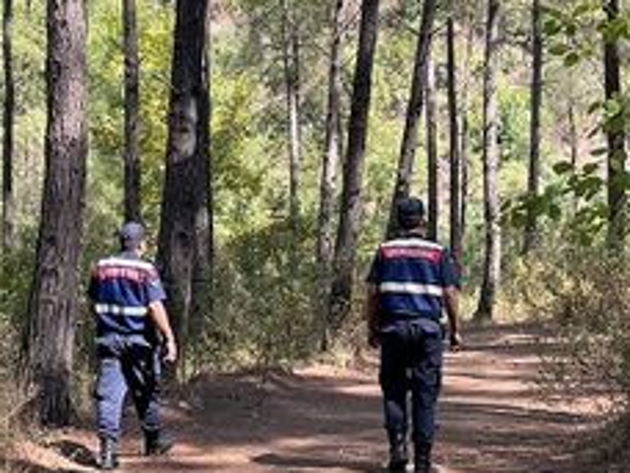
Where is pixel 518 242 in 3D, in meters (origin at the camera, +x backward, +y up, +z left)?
(-37.28, -0.16, -5.88)

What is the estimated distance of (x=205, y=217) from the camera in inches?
682

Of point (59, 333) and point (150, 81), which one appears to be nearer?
point (59, 333)

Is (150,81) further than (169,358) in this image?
Yes

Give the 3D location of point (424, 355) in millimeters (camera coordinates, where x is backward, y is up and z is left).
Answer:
(-8233, -778, -700)

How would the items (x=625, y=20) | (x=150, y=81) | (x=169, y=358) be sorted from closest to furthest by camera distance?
(x=625, y=20) → (x=169, y=358) → (x=150, y=81)

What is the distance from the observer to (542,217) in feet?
14.9

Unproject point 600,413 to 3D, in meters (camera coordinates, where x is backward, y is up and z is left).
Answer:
(-9.37, -1.29, -2.07)

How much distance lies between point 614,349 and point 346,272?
8427 millimetres

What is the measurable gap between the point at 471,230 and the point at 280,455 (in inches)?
1514

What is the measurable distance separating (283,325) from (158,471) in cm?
676

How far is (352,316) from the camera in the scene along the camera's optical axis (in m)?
17.8

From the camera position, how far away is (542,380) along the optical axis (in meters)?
10.2

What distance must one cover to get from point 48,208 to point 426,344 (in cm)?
317

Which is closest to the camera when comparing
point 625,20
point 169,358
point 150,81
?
point 625,20

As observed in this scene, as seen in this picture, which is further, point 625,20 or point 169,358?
point 169,358

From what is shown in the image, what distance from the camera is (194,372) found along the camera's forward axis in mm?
13498

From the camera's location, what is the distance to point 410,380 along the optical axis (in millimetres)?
8269

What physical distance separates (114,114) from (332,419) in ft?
72.7

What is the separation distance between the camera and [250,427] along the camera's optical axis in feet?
35.3

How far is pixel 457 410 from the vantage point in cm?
1166

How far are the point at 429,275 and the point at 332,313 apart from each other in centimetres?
836

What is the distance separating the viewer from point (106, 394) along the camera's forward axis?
843 cm
